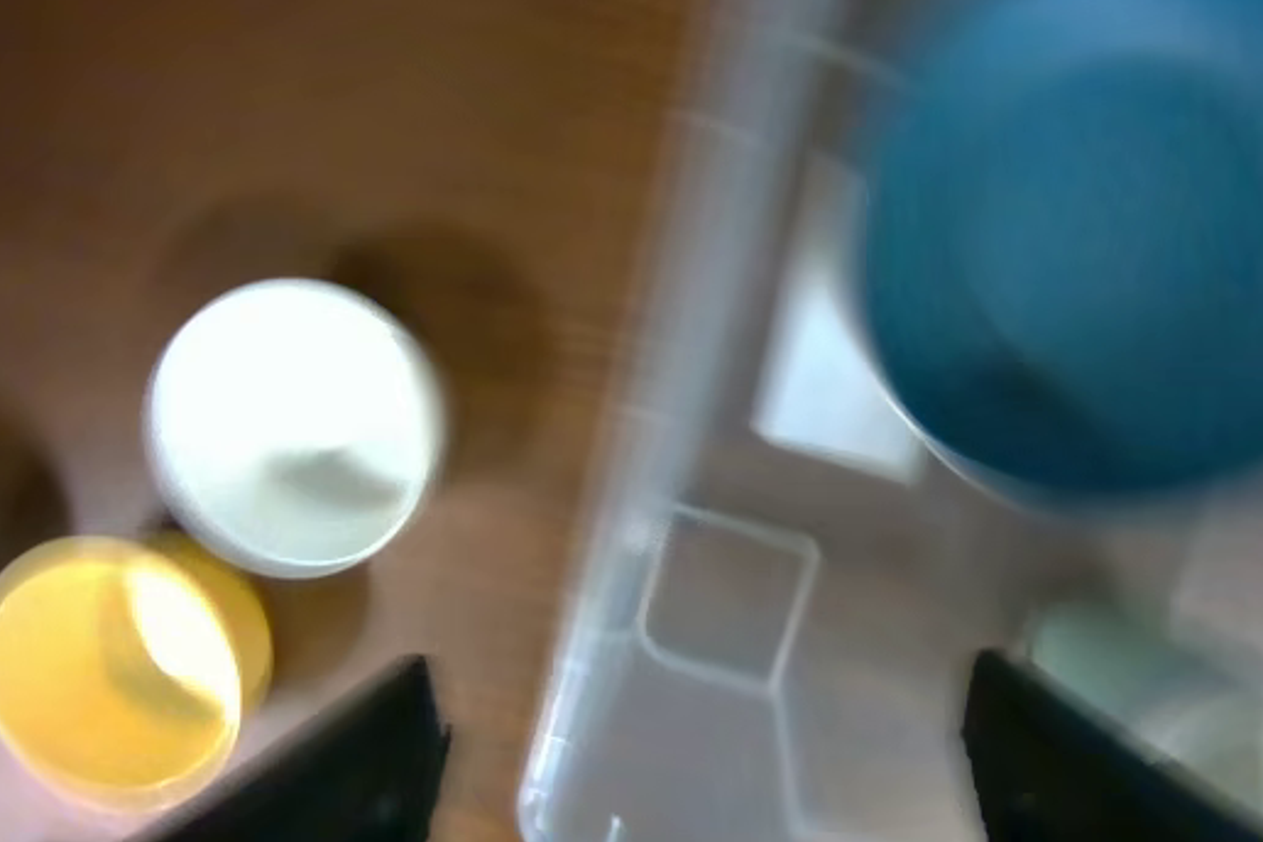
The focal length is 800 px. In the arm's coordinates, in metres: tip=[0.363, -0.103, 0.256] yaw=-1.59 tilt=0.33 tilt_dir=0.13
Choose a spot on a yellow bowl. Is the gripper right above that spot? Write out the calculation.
Yellow bowl: at (108, 671)
Going straight down, the gripper lands at: (740, 410)
Error right in the image ≈ -0.309 m
Error up in the image ≈ -0.133 m
Image right, in the arm's axes = (cos(yaw), sin(yaw)) = (cos(-1.59), sin(-1.59)) = (-0.019, -1.000)
Image up, in the arm's axes = (-sin(yaw), cos(yaw)) = (1.000, -0.019)
Move = error right × image right + error up × image up = -0.309 × (-0.019, -1.000) + (-0.133) × (1.000, -0.019) = (-0.127, 0.312) m
Target = tip + move = (0.363, -0.103) + (-0.127, 0.312) = (0.236, 0.209) m
Distance to move = √((-0.127)² + 0.312²) = 0.337 m
Lined up (within 0.02 m)? 0.337 ≥ 0.02, so no
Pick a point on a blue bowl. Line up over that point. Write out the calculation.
Blue bowl: at (1181, 152)
Going straight down, the gripper lands at: (740, 410)
Error right in the image ≈ 0.167 m
Error up in the image ≈ 0.107 m
Image right, in the arm's axes = (cos(yaw), sin(yaw)) = (cos(-1.59), sin(-1.59)) = (-0.019, -1.000)
Image up, in the arm's axes = (-sin(yaw), cos(yaw)) = (1.000, -0.019)
Move = error right × image right + error up × image up = 0.167 × (-0.019, -1.000) + 0.107 × (1.000, -0.019) = (0.104, -0.169) m
Target = tip + move = (0.363, -0.103) + (0.104, -0.169) = (0.467, -0.272) m
Distance to move = √(0.104² + (-0.169)²) = 0.198 m
Already lined up (within 0.02 m)? 0.198 ≥ 0.02, so no
